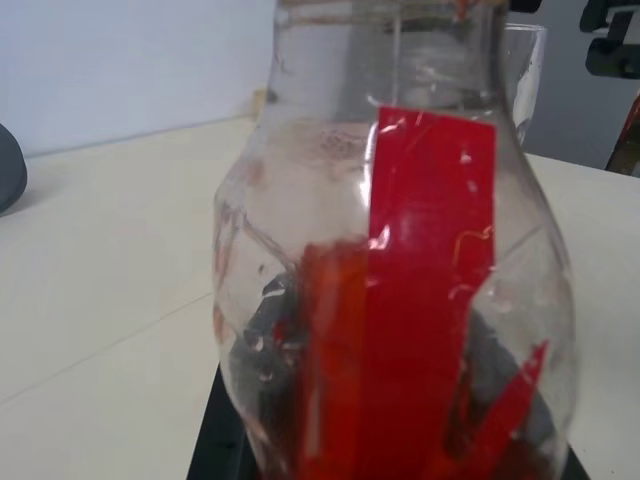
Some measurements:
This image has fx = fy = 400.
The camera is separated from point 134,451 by 7 inches.
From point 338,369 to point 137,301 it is 10 inches.
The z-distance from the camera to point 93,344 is 9 inches.
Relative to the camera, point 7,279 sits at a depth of 11 inches.
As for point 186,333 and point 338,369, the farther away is point 186,333.
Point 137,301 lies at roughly 11 inches from the camera.
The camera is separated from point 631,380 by 9 inches.
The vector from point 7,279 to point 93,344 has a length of 4 inches.
